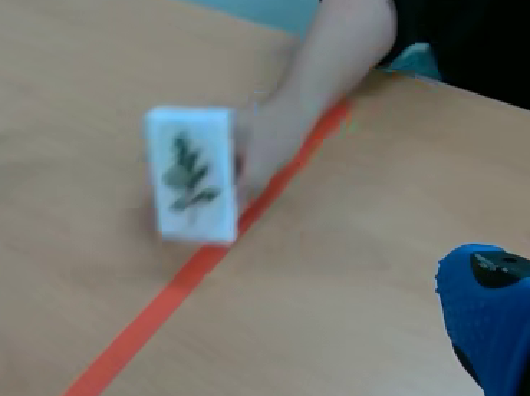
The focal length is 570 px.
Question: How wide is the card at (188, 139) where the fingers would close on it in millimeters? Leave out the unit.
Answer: 58

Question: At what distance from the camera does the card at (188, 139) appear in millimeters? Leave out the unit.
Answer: 372

